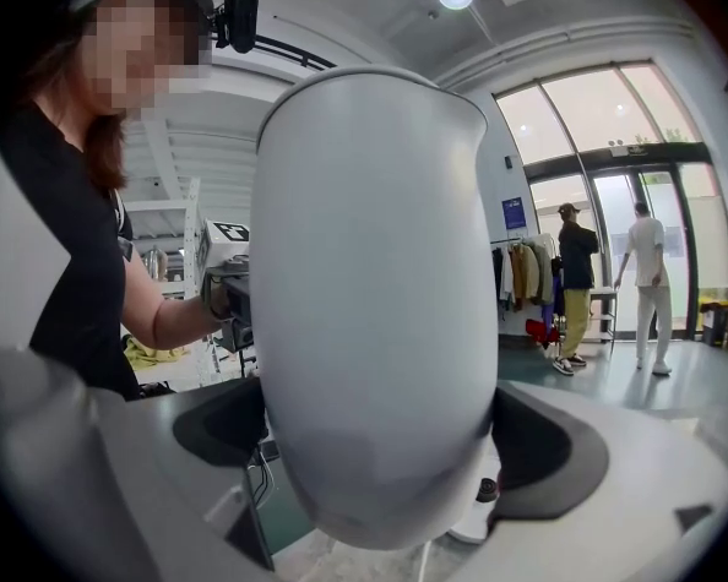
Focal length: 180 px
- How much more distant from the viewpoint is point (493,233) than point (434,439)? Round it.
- 2.4 meters.
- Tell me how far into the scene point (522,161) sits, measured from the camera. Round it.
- 2.0 meters.
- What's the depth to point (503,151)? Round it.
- 2.2 meters.
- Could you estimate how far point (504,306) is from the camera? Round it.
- 2.3 meters.
